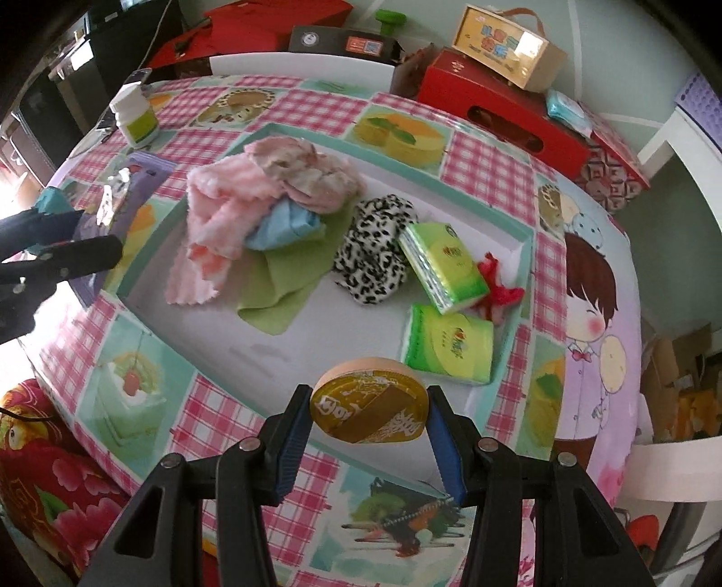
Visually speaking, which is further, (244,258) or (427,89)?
(427,89)

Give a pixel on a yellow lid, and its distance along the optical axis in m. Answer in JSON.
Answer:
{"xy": [367, 406], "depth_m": 0.100}

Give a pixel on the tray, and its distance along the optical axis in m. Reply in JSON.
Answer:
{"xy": [316, 343], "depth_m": 0.193}

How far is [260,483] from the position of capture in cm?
6.2

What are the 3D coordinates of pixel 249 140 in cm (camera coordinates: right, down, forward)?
(-11.8, -18.0, 22.0)

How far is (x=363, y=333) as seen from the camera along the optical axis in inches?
7.82

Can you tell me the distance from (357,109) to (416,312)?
0.962 feet

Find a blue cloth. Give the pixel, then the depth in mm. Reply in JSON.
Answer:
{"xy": [284, 225], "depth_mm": 173}

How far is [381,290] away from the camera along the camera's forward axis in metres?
0.196

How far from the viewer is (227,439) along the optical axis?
0.542 feet

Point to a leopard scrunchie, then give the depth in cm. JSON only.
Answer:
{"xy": [375, 252], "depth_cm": 18.9}

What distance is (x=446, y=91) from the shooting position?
0.335 metres

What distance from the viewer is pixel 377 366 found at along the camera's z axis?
9.5 centimetres

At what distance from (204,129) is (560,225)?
481 millimetres

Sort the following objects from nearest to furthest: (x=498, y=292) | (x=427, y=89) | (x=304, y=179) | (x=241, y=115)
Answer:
(x=304, y=179) < (x=498, y=292) < (x=241, y=115) < (x=427, y=89)

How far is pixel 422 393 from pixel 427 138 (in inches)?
12.31

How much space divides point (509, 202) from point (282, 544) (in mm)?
387

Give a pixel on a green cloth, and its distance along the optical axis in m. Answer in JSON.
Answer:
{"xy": [280, 288], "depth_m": 0.192}

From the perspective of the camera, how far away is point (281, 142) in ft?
0.492

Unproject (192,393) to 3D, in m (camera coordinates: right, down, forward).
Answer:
(-0.129, 0.056, 0.172)

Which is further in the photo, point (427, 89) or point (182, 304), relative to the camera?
point (427, 89)

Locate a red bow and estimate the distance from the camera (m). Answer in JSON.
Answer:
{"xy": [496, 288], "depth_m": 0.191}

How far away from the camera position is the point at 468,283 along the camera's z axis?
17.4cm
